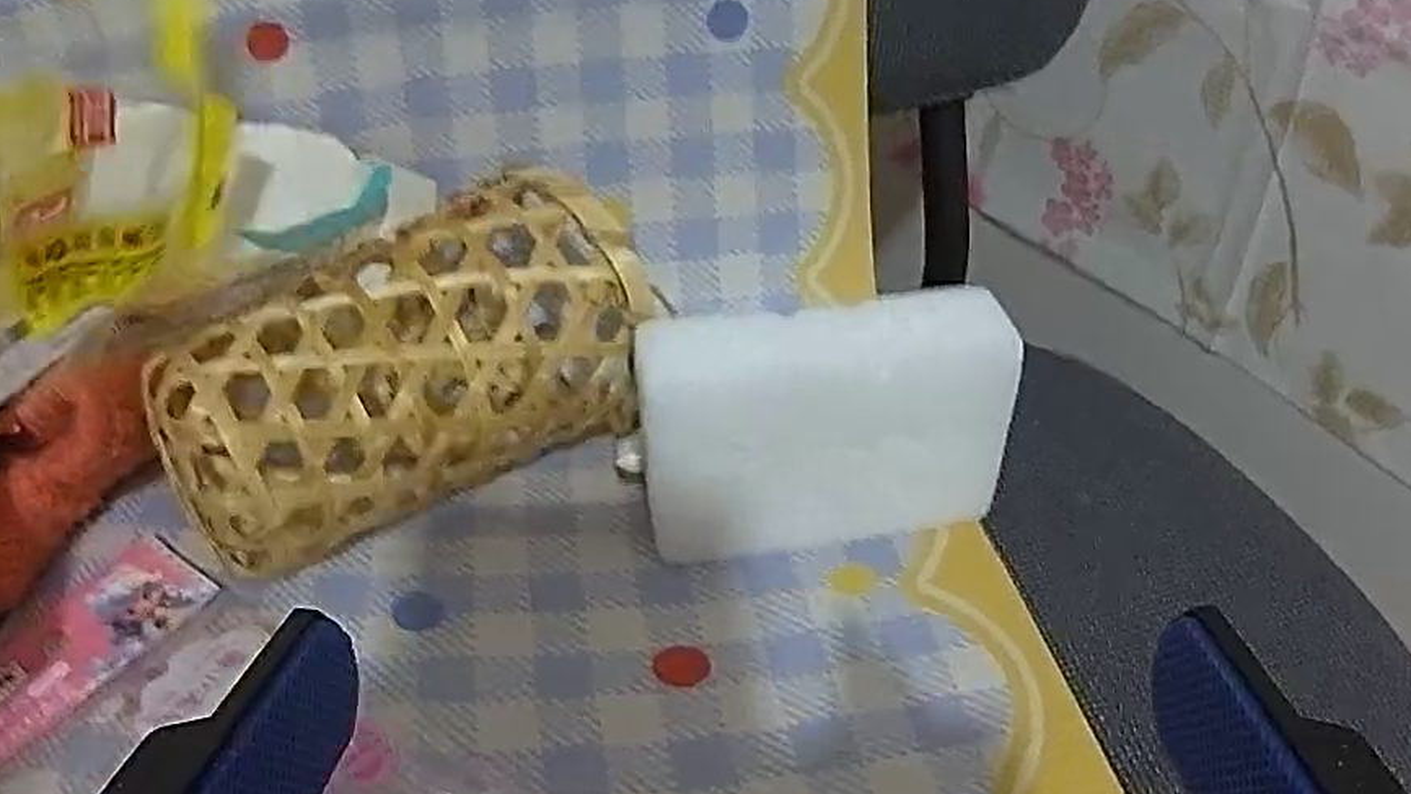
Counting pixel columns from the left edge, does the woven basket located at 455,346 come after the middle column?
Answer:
no
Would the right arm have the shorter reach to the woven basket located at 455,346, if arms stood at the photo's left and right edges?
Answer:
no
